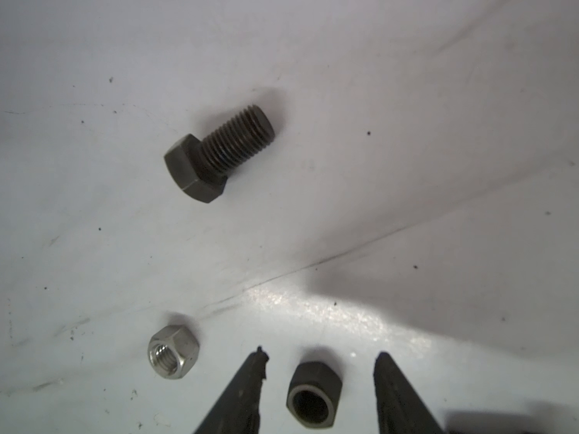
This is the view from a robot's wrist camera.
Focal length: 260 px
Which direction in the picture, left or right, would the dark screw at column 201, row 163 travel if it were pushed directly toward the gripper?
right

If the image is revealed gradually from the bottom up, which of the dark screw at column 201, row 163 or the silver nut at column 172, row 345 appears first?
the silver nut

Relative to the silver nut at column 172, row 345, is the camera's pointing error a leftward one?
no

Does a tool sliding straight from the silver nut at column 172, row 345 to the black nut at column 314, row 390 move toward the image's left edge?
no

